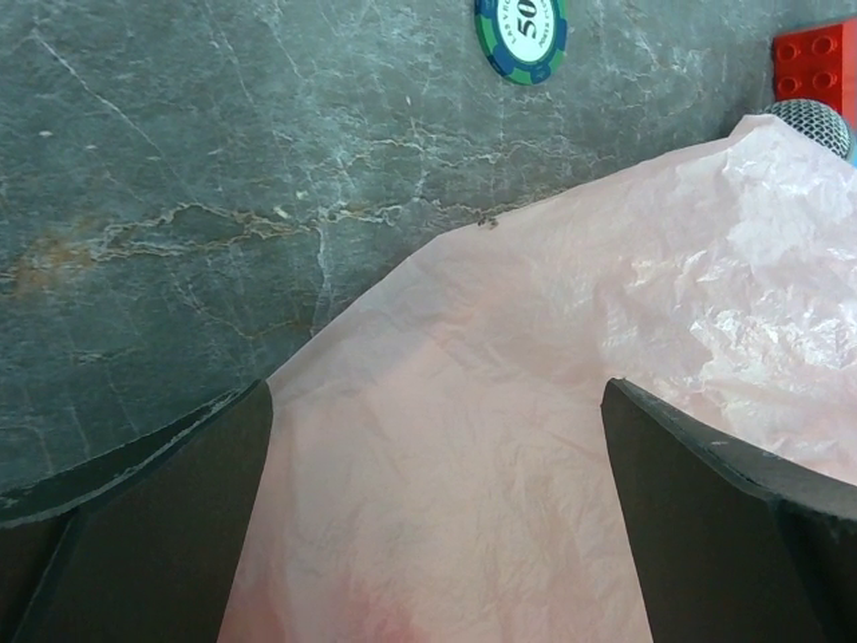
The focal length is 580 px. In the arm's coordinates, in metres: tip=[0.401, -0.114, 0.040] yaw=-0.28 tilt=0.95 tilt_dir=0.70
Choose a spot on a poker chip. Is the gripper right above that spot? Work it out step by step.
Poker chip: at (521, 27)
Where the gripper would land: (379, 376)
Gap right in the image: about 0.054 m
Gap up in the image: about 0.107 m
Image right, in the arm's axes = (cos(yaw), sin(yaw)) = (cos(-0.28), sin(-0.28)) = (0.961, -0.276)
Image up, in the arm's axes = (-sin(yaw), cos(yaw)) = (0.276, 0.961)
Move = gap right * image right + gap up * image up = 0.054 * (0.961, -0.276) + 0.107 * (0.276, 0.961) = (0.081, 0.088) m
New position = tip + move = (0.401, -0.114) + (0.081, 0.088) = (0.482, -0.026) m
Distance to move = sqrt(0.081^2 + 0.088^2) = 0.120 m
Lined up (within 0.02 m)? 0.120 >= 0.02, so no
